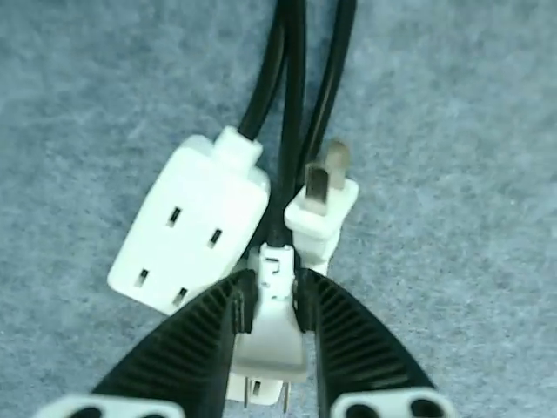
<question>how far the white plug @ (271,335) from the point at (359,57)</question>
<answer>approximately 3.3 inches</answer>
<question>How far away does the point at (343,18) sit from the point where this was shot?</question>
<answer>approximately 3.7 inches</answer>
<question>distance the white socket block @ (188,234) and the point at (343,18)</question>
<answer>approximately 2.7 inches</answer>
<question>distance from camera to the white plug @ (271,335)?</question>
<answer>approximately 4.7 inches</answer>
